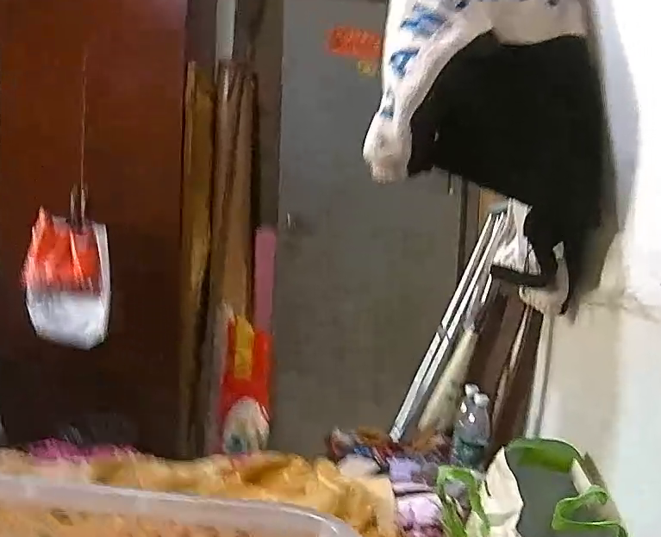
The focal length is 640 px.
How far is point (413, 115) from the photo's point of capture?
1.114m

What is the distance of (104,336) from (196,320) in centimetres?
36.7

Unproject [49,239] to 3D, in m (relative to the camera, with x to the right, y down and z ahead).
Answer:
(-1.051, -0.137, 2.280)

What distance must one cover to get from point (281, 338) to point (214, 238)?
0.502 meters

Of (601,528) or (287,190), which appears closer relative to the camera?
(601,528)

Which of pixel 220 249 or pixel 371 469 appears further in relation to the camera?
pixel 220 249

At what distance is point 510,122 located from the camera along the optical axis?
1.181 meters

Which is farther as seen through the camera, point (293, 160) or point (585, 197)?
point (293, 160)

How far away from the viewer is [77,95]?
2.319m

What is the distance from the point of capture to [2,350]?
7.712ft

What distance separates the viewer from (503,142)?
117.9 centimetres

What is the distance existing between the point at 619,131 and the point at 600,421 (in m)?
0.543

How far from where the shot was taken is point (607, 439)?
107.9 cm

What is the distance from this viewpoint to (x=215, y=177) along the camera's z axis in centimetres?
262.9

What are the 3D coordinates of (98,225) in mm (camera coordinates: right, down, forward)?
(-868, -182, 2336)

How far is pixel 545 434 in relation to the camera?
1.413 m

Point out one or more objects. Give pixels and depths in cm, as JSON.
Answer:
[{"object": "basket", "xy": [108, 500], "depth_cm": 30.1}]

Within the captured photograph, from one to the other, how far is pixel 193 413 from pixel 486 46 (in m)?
1.884
